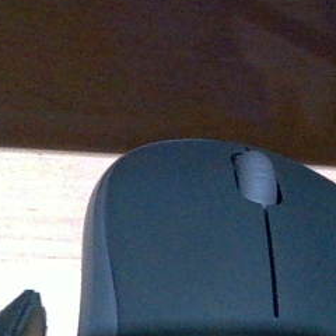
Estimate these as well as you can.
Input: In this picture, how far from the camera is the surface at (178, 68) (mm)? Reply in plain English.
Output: The z-distance from the camera to the surface at (178, 68) is 152 millimetres.
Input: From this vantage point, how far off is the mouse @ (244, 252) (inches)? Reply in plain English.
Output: The depth of the mouse @ (244, 252) is 3.5 inches.
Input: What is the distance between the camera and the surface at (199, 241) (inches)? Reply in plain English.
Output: The surface at (199, 241) sits 3.6 inches from the camera.
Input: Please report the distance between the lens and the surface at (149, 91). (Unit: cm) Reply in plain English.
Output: Along the camera's viewing axis, the surface at (149, 91) is 14.6 centimetres out.
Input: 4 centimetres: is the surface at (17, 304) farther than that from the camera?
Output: yes
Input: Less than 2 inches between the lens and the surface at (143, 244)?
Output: no
